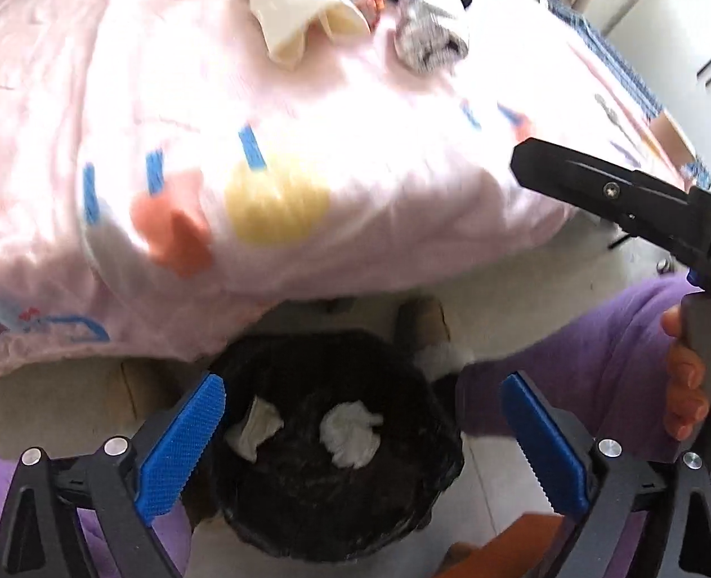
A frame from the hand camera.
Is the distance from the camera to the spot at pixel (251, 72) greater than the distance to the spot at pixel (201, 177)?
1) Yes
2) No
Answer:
1
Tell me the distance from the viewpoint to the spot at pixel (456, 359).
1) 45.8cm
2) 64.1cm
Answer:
1
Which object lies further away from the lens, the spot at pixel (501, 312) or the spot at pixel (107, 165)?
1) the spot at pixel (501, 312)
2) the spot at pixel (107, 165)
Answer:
1
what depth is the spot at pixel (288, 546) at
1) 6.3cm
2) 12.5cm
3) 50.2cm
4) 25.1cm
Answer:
4
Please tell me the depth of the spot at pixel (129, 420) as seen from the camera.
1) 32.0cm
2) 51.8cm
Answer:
1
